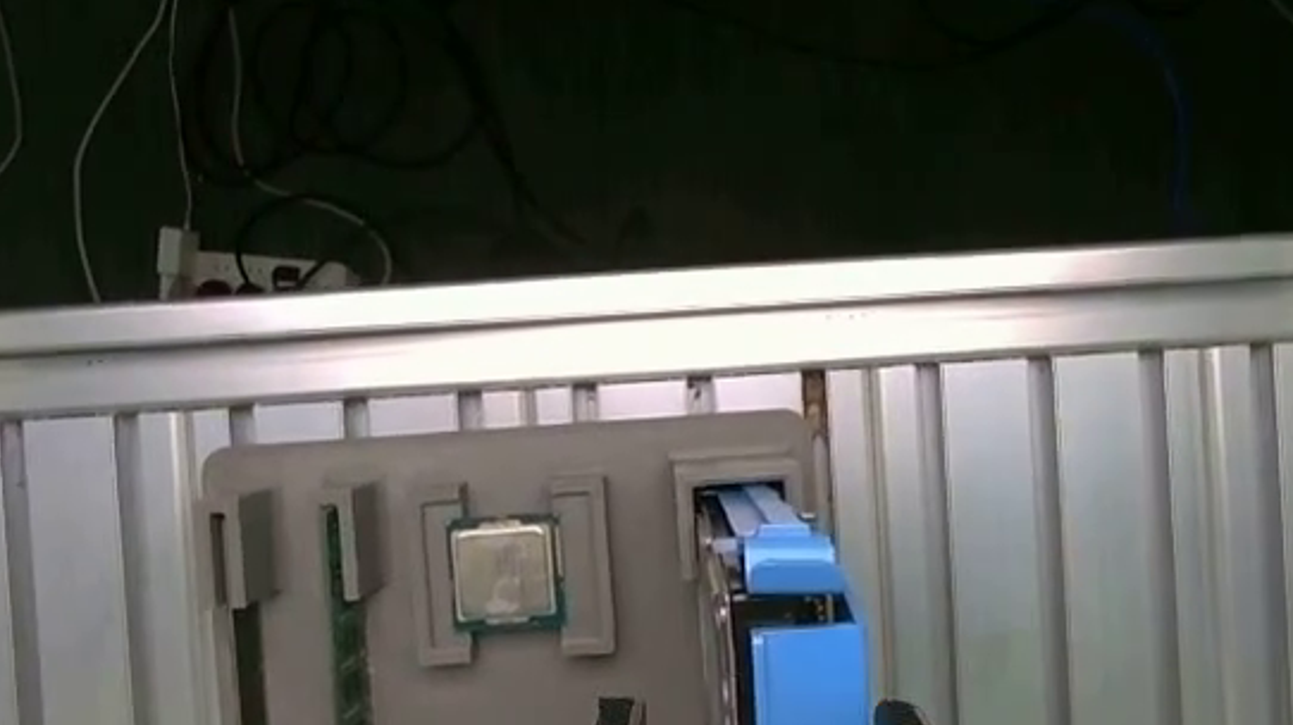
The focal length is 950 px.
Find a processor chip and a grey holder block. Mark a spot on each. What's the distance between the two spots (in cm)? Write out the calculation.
Processor chip: at (506, 587), depth ≈ 30.7 cm
Grey holder block: at (576, 494), depth ≈ 31.1 cm
Gap in the image plane ≈ 3.7 cm
Depth gap = 31.1 − 30.7 = 0.4 cm
Straight-line distance = √(gap in the image plane² + depth gap²) = √(3.7² + 0.4²) = 3.7 cm
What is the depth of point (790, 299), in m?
0.329
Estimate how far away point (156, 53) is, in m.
1.165
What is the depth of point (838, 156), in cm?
117.0
